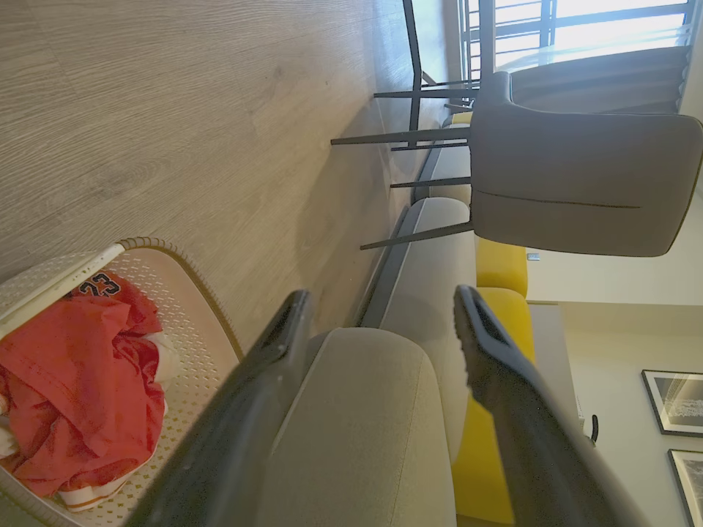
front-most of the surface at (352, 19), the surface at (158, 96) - the surface at (158, 96)
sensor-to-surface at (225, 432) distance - 0.069 m
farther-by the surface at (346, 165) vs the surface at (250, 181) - 0.429 m
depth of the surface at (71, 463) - 0.378 m
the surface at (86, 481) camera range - 0.403 m
